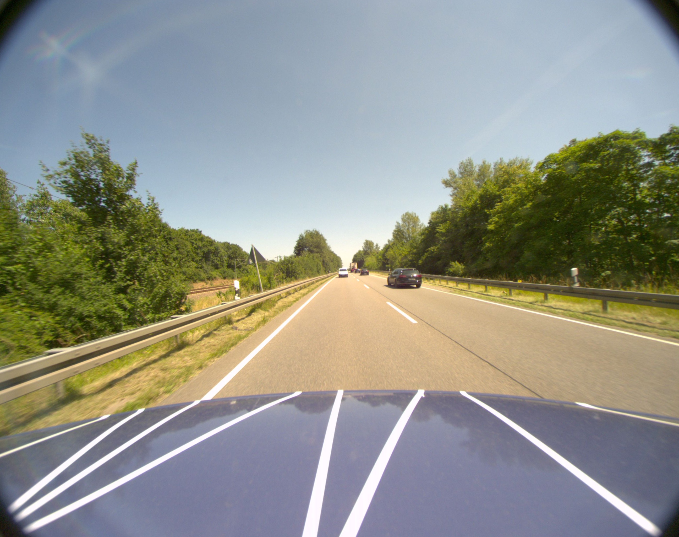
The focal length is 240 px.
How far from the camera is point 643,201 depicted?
1259 cm

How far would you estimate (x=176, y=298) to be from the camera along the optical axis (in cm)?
771

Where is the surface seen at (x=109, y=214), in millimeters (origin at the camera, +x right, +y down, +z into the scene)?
(-7111, -1734, 7318)

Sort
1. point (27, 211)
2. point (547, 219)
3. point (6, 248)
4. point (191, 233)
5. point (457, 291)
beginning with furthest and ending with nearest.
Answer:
point (191, 233) → point (27, 211) → point (547, 219) → point (457, 291) → point (6, 248)

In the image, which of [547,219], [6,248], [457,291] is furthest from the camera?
[547,219]

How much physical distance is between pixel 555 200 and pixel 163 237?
21.6 m

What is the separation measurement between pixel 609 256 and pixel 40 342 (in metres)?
21.6

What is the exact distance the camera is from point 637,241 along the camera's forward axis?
13480mm

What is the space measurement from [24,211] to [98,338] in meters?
47.0

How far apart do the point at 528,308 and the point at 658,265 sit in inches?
421

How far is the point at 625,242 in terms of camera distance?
1274cm

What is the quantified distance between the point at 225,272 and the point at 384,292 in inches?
2895

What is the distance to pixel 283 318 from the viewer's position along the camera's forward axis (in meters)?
8.33

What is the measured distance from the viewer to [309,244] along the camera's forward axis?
64959mm

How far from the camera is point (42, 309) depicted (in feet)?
17.9

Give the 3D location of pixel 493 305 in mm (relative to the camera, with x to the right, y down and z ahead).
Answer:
(6104, 1379, 9525)

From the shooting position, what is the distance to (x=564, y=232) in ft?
47.3

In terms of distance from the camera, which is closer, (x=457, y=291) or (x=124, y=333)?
(x=124, y=333)

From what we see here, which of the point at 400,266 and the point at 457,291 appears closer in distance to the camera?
the point at 457,291

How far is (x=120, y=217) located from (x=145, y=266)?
189 cm

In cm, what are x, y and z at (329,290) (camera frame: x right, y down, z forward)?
(-88, 150, 1858)

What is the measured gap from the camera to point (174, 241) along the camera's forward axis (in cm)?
5272

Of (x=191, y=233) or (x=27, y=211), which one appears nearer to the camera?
(x=27, y=211)
